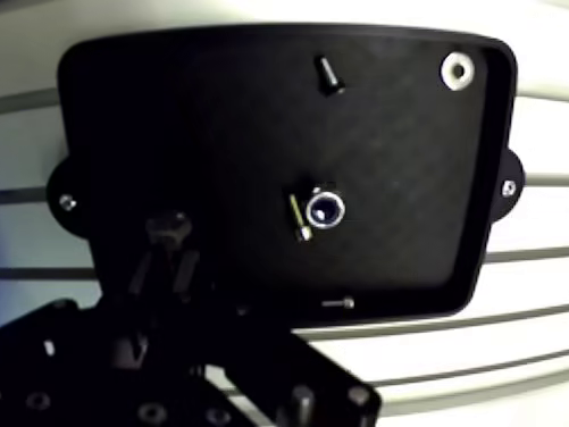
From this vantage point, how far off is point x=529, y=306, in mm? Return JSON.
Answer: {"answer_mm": 260}
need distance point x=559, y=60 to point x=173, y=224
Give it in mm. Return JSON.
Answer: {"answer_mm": 209}
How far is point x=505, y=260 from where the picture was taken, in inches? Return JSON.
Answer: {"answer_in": 9.6}
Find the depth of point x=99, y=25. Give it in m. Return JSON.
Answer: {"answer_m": 0.166}
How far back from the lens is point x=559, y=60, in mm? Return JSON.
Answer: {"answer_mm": 186}
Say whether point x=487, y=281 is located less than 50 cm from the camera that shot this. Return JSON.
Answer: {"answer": true}
